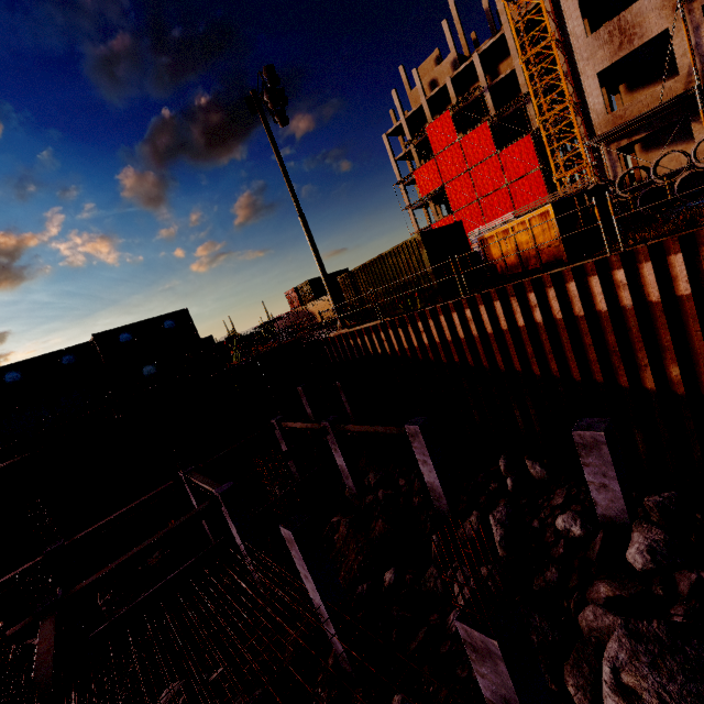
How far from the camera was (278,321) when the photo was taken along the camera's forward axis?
42.8 m

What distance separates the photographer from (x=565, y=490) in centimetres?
980

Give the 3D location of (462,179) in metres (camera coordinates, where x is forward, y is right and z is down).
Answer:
(47.16, 14.81, -23.06)

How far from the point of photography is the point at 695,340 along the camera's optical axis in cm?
763

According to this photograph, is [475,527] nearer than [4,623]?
Yes

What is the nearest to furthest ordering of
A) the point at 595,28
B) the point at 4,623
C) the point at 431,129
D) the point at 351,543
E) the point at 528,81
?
1. the point at 351,543
2. the point at 4,623
3. the point at 595,28
4. the point at 528,81
5. the point at 431,129

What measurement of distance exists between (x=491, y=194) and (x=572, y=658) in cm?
4866

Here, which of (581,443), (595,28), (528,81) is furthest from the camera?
(528,81)

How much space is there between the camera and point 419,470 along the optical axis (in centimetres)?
1416

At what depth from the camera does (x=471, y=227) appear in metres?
48.6

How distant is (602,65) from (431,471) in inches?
890

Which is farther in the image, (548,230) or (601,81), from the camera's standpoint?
(601,81)

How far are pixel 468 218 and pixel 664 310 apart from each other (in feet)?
148

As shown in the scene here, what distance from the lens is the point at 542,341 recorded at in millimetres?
9984

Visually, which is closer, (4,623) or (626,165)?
(4,623)

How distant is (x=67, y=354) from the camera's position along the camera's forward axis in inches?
918

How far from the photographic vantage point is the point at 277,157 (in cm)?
1602

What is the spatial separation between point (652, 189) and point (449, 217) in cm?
3345

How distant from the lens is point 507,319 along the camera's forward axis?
34.2ft

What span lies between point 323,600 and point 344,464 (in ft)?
23.2

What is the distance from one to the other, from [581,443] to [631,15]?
22.2 meters

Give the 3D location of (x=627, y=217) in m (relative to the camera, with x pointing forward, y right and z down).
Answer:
(16.97, 13.28, -6.50)

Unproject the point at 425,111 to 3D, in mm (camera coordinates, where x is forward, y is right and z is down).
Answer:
(49312, 10248, -33671)
